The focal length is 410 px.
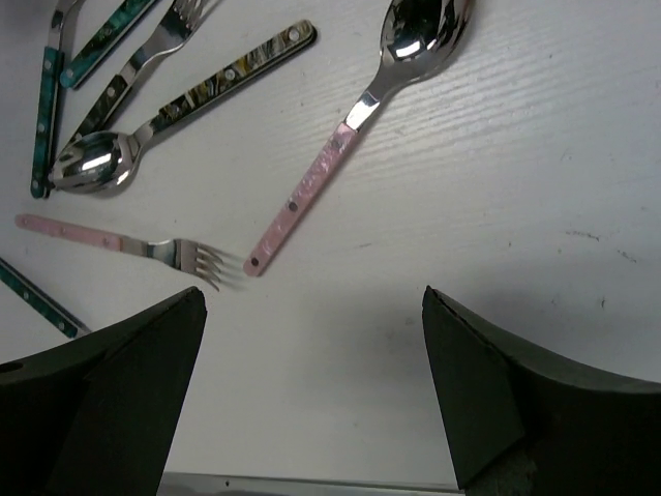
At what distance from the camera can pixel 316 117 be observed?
24.4 centimetres

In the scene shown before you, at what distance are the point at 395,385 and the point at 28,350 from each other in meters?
0.337

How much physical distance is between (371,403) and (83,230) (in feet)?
0.824

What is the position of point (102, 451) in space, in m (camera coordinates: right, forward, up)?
(-0.047, 0.083, -0.042)

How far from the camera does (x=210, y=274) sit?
0.284 meters

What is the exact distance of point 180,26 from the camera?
26.3 cm

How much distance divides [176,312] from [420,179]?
0.155m

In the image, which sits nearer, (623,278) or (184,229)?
(623,278)

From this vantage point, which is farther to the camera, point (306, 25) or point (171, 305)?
point (306, 25)

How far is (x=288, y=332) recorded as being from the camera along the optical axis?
0.271 metres

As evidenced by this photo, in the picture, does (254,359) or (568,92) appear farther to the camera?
(254,359)

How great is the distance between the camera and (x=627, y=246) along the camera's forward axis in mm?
198

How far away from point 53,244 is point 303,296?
0.229 meters

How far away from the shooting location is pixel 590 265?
0.204 metres

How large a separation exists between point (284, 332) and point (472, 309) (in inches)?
4.76

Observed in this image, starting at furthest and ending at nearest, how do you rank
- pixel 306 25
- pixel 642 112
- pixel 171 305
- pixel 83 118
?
1. pixel 83 118
2. pixel 306 25
3. pixel 642 112
4. pixel 171 305

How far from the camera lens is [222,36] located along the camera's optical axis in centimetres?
25.7

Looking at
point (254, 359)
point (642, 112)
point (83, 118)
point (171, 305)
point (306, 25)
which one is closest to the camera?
point (171, 305)

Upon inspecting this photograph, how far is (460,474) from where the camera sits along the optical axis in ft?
0.353

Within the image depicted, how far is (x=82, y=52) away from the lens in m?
0.288

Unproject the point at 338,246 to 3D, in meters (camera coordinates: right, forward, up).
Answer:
(0.005, 0.250, 0.001)

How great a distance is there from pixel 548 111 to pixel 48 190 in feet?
1.188

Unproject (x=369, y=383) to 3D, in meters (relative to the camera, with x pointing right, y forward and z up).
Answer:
(0.025, 0.255, -0.086)
